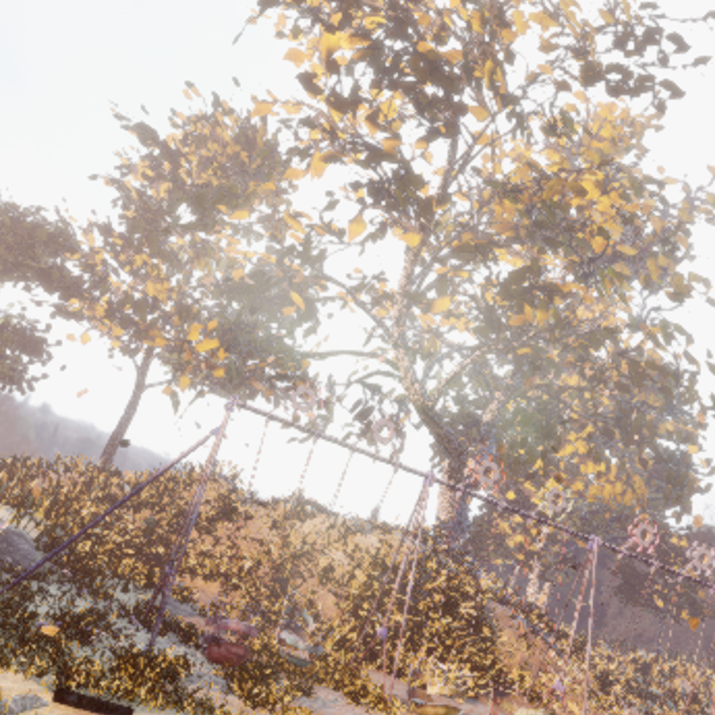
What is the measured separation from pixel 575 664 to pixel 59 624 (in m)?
22.1

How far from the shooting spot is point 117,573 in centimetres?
2073

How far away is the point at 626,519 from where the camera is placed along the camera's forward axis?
201 ft

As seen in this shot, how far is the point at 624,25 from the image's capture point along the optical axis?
22.0m

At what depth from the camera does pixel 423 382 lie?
32.0 meters

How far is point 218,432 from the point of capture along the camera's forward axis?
1686 centimetres

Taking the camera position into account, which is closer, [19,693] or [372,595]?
[19,693]

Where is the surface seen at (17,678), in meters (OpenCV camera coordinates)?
(-5.19, 4.92, 9.59)

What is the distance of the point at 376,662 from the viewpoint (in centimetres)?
2186

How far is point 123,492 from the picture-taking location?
31539mm

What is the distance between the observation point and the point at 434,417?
3133 centimetres

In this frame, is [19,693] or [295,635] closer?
[19,693]

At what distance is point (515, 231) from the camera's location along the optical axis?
34.9 m

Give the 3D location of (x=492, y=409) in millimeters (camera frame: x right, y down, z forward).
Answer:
(7846, 3194, 39067)

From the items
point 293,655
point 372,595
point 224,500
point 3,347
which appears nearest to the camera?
point 293,655

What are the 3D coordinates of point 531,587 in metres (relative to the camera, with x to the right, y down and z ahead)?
(15.65, 20.96, 58.95)

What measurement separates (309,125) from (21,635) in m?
21.2

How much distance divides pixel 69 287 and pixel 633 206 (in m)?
35.9

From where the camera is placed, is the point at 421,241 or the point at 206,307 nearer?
the point at 421,241

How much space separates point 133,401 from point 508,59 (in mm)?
37813

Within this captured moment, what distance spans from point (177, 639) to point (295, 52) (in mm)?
20979

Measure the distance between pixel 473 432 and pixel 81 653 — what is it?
41238 mm

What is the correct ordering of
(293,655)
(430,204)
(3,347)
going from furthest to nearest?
(3,347)
(430,204)
(293,655)
